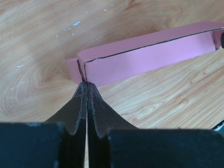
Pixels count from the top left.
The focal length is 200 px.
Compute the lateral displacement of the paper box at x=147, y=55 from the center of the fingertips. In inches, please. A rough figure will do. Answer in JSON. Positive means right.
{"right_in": 2}
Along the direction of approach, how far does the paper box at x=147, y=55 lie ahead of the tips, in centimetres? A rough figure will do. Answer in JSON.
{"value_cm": 2}
